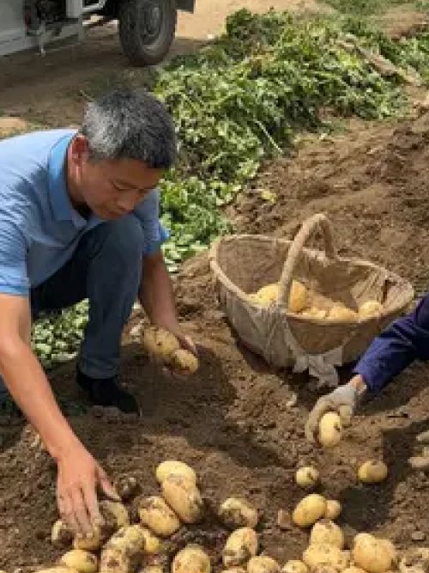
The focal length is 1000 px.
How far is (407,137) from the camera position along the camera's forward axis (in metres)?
6.79

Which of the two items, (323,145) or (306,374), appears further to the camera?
(323,145)

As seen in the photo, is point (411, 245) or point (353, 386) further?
point (411, 245)

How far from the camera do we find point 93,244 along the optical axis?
377 centimetres

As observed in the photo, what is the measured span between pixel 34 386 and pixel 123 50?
6.63 m

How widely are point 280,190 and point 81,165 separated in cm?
315

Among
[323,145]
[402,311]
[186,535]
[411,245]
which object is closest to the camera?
[186,535]

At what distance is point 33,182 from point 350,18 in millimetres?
7182

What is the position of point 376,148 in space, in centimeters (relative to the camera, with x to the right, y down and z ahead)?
(110, -94, 674)

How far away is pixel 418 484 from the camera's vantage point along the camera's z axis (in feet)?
11.7

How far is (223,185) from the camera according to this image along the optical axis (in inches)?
243

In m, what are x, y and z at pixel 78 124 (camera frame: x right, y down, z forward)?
(-1.01, -1.20, 7.45)

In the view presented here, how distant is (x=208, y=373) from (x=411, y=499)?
110 centimetres

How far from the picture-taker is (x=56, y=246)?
11.8ft

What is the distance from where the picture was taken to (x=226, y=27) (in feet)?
29.7

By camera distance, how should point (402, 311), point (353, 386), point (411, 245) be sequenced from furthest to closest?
point (411, 245), point (402, 311), point (353, 386)

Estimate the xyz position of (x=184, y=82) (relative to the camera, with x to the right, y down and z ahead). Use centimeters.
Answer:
(-22, -145, 707)

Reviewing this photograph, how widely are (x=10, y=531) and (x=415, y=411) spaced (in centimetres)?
181

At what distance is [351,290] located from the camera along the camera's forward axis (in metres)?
4.72

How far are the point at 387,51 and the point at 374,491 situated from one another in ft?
20.6

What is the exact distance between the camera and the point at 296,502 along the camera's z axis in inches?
135

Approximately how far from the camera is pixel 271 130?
7.10 metres

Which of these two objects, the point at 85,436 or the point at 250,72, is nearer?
the point at 85,436
